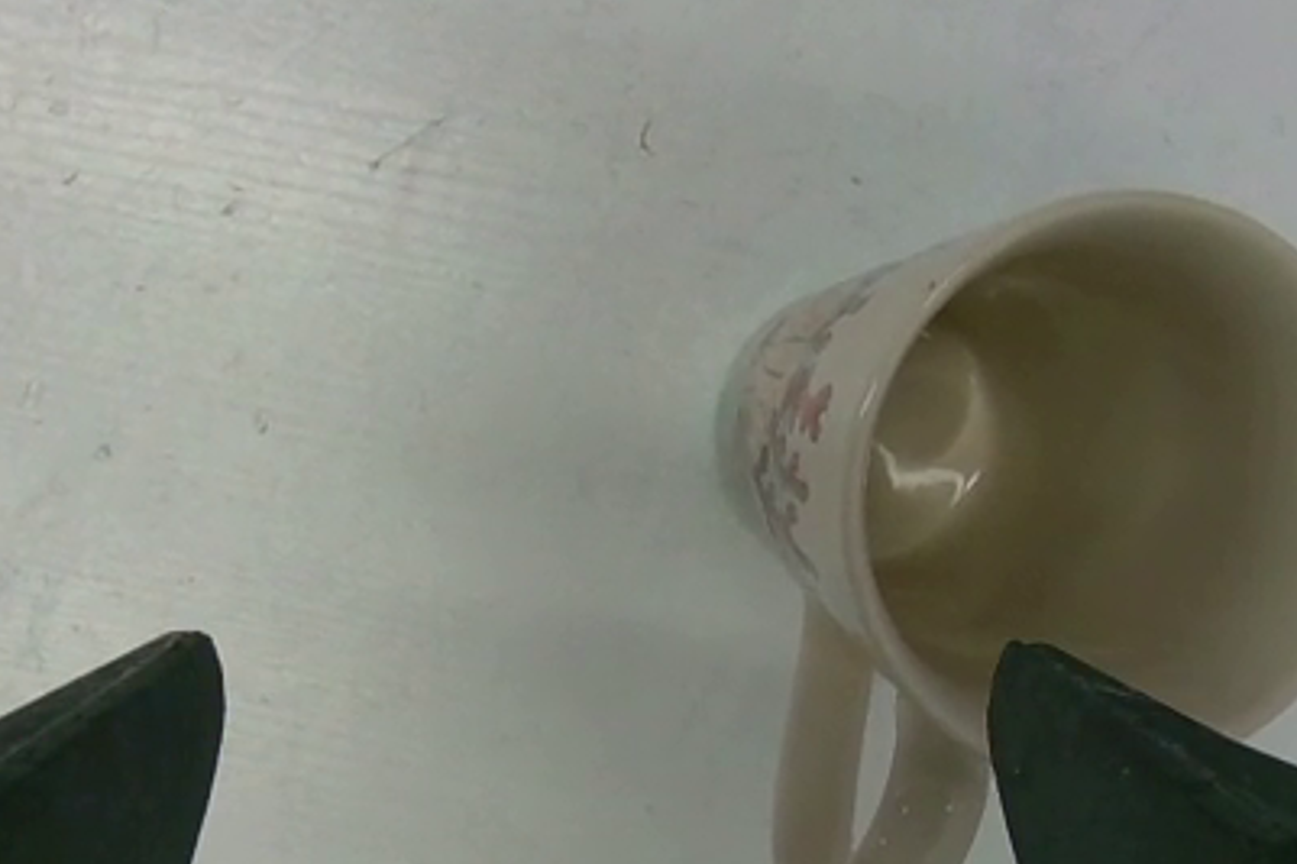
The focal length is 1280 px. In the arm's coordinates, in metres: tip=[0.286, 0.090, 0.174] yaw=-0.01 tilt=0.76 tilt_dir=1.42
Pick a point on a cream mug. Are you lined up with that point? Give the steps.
Cream mug: at (1085, 428)
Going straight down, the gripper lands at: (523, 494)
Gap right in the picture ≈ 0.122 m
Gap up in the picture ≈ 0.020 m
Picture right, in the arm's axes = (cos(yaw), sin(yaw)) = (cos(-0.01), sin(-0.01)) = (1.000, -0.010)
Picture up, in the arm's axes = (-sin(yaw), cos(yaw)) = (0.010, 1.000)
Move = gap right × picture right + gap up × picture up = 0.122 × (1.000, -0.010) + 0.020 × (0.010, 1.000) = (0.122, 0.019) m
New position = tip + move = (0.286, 0.090) + (0.122, 0.019) = (0.408, 0.109) m
Distance to move = √(0.122² + 0.019²) = 0.123 m
Lined up (within 0.02 m)? 0.123 ≥ 0.02, so no
